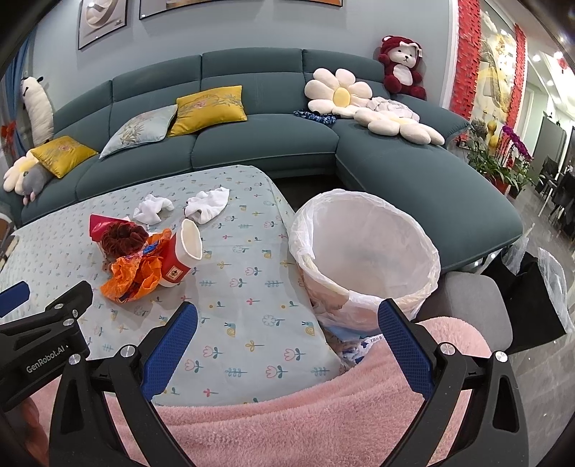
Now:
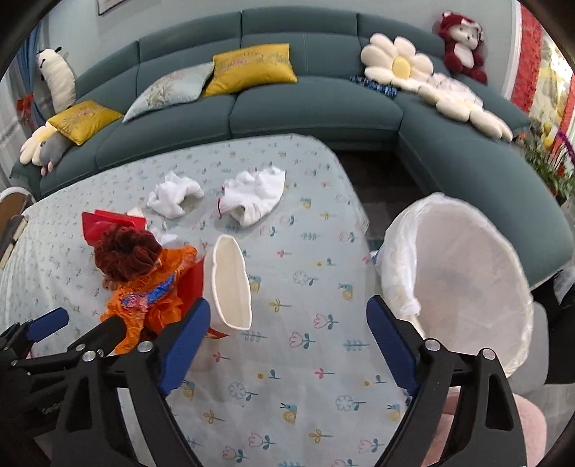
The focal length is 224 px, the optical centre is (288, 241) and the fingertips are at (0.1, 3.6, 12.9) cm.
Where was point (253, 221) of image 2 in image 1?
[207, 220]
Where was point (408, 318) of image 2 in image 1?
[302, 258]
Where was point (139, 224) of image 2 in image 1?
[131, 223]
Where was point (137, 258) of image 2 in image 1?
[133, 238]
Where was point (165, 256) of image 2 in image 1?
[151, 239]
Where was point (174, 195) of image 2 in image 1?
[153, 207]
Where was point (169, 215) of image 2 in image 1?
[150, 222]
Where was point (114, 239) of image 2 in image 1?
[116, 229]
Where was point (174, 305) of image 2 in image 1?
[157, 258]
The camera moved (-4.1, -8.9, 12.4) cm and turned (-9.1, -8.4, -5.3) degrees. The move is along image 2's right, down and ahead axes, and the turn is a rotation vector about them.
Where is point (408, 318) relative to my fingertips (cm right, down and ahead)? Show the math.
Match in image 1: (302, 258)
Lens distortion: too large to triangulate
Depth: about 16.7 cm
Right of the camera: about 10.4 cm
Down from the camera: about 6.7 cm
From the fingertips = (right, down, depth) - fingertips = (10.4, 6.7, 16.7) - (0.1, 3.6, 12.9) = (10.3, 3.1, 3.8) cm
If I closed now, would that point be between the fingertips? no
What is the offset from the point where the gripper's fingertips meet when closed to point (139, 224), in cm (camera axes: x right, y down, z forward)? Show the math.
Match in image 1: (131, 223)
Lens distortion: too large to triangulate
Depth: about 23.4 cm
Right of the camera: about -18.8 cm
Down from the camera: about -2.2 cm
From the fingertips = (right, down, depth) - fingertips = (-18.8, -2.2, 23.4) - (0.1, 3.6, 12.9) = (-18.9, -5.8, 10.5) cm
If I closed now, would that point be between the fingertips? no
